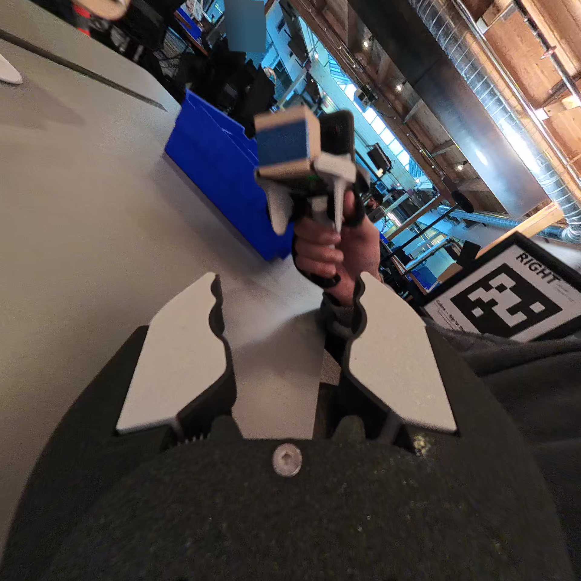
From where this photo was taken, how far away is pixel (124, 361)?
1. 3 cm
2. 36 cm
3. 16 cm
4. 7 cm
Answer:
4
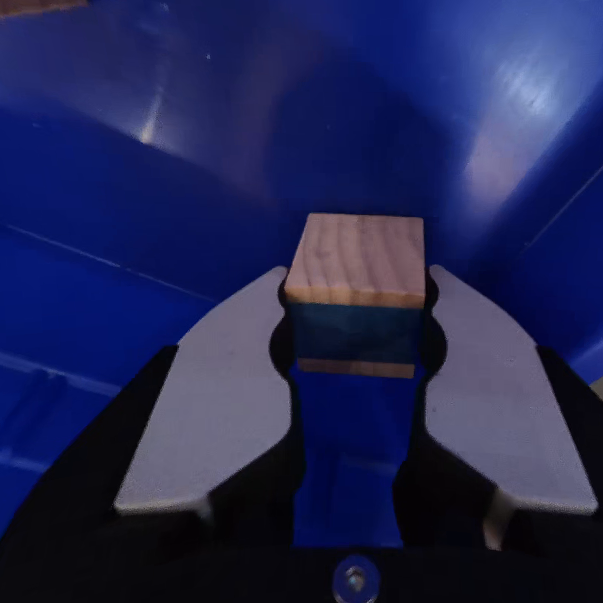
From where this photo was taken, how far away is pixel (404, 413)?
1. 17 cm
2. 31 cm
3. 58 cm
4. 108 cm
Answer:
1
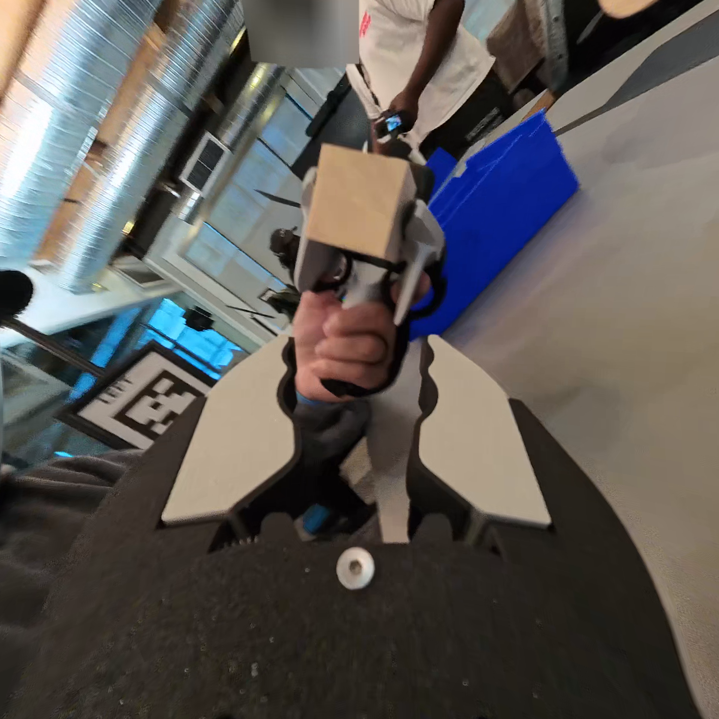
From where this photo was taken, how far away is pixel (541, 691)?
Answer:
4 cm.
